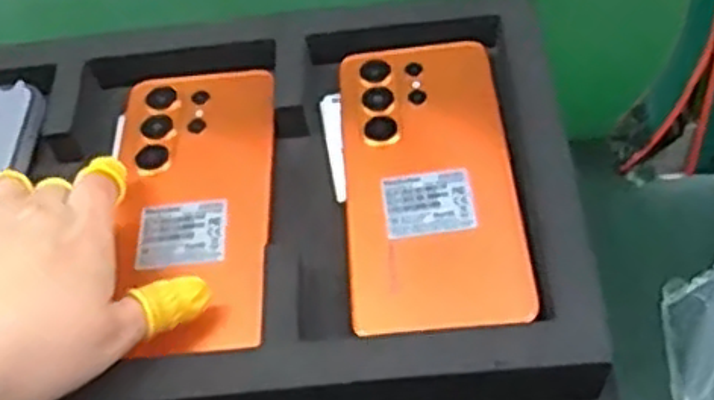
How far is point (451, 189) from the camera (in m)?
0.398
